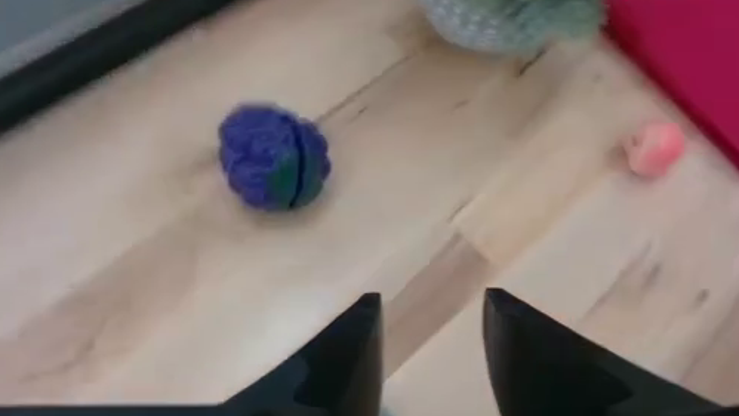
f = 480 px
> How far does the camera sit from the small pink fruit? A rough figure will do. If something is missing from the image, reply "NOT_FOUND".
253mm
> Give me the depth of the point at (76, 193). A rough figure will do.
251mm
> Give the pixel coordinates of the purple ball. If something is missing from the image, reply "NOT_FOUND".
(273, 157)
